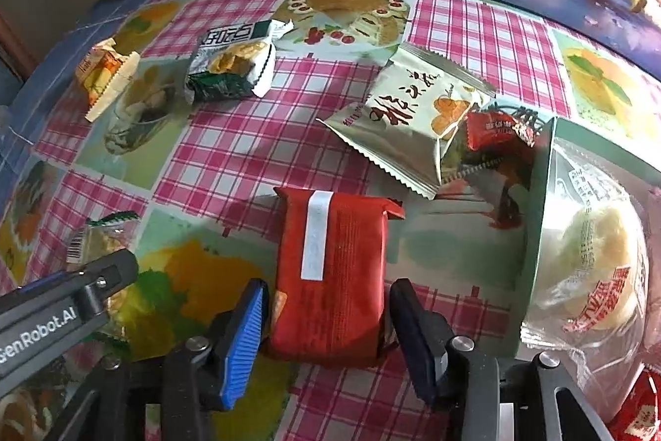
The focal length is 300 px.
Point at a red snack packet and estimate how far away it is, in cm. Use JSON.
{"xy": [331, 272], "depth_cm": 10.9}
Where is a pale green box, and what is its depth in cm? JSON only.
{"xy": [536, 233], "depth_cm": 10.0}
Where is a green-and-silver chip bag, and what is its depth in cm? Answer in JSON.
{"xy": [232, 65], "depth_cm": 16.4}
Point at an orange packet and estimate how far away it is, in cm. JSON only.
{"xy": [104, 74], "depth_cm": 19.1}
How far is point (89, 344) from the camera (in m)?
0.131
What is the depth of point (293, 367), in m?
0.119
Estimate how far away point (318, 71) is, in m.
0.185
